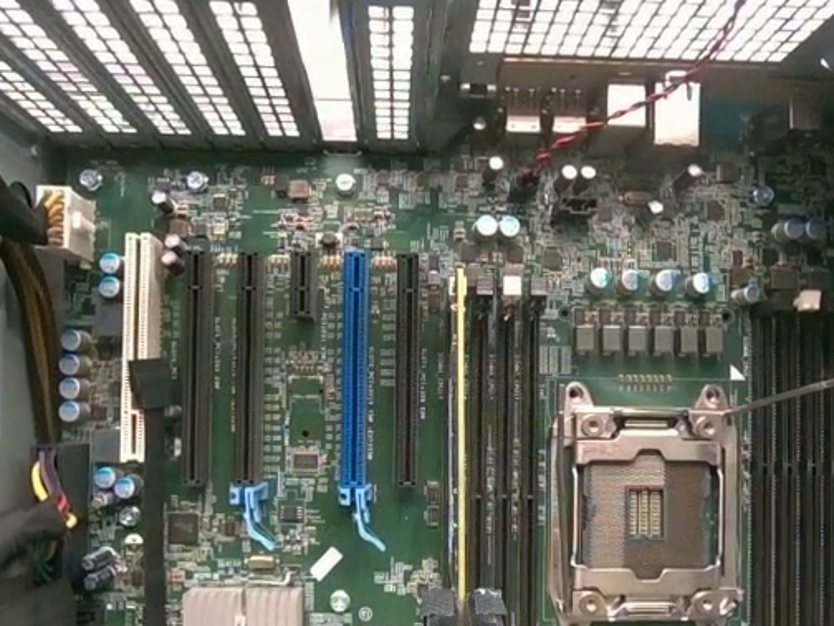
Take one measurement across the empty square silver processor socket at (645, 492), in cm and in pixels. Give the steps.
True size ≈ 8.3 cm
Edges: (645, 408), (645, 620)
Apparent size = 620 - 408 = 212 px
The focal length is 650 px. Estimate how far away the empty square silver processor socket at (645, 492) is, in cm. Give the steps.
Depth = focal length * true size / apparent size = 650 * 8.3 / 212 = 25.4 cm
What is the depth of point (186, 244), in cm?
25.5
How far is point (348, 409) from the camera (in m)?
0.25
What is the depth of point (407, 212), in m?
0.26
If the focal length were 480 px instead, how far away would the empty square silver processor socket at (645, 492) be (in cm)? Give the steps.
Depth = focal length * true size / apparent size = 480 * 8.3 / 212 = 18.8 cm
